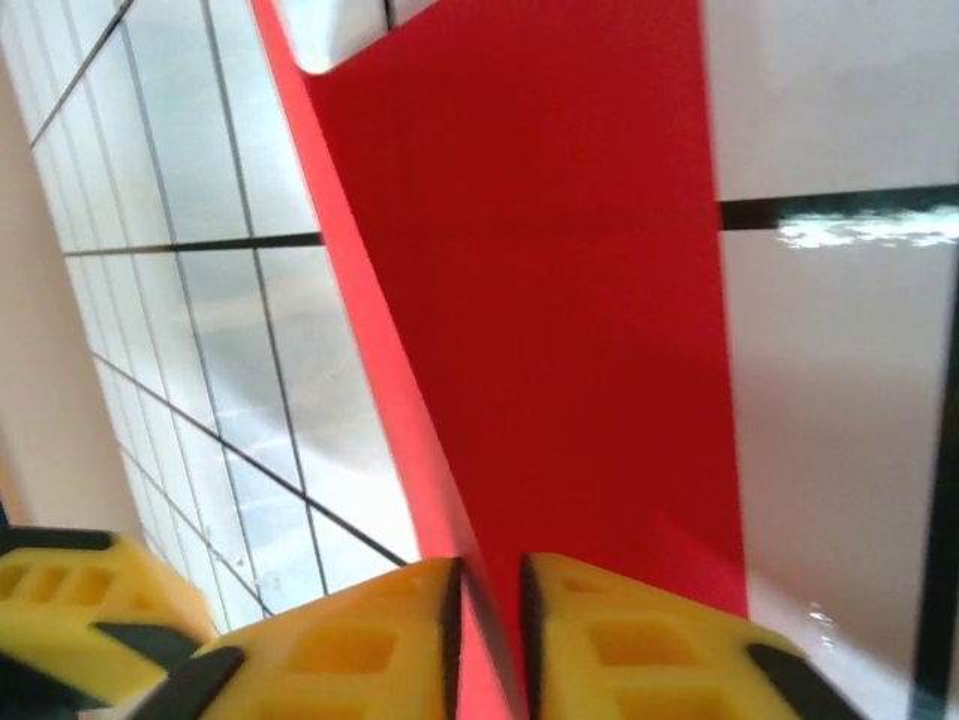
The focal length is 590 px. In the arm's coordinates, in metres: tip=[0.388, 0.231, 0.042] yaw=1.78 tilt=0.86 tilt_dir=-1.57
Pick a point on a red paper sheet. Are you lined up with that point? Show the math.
Red paper sheet: pixel (570, 302)
Going straight down, the gripper lands at: (594, 524)
Offset right in the image ≈ -0.006 m
Offset up in the image ≈ 0.040 m
Image right, in the arm's axes = (cos(yaw), sin(yaw)) = (cos(1.78), sin(1.78)) = (-0.208, 0.978)
Image up, in the arm's axes = (-sin(yaw), cos(yaw)) = (-0.978, -0.208)
Move = offset right * image right + offset up * image up = -0.006 * (-0.208, 0.978) + 0.040 * (-0.978, -0.208) = (-0.038, -0.014) m
New position = tip + move = (0.388, 0.231) + (-0.038, -0.014) = (0.350, 0.217) m
Length of the move = sqrt((-0.038)^2 + (-0.014)^2) = 0.040 m
Lined up (within 0.02 m)? 0.040 >= 0.02, so no
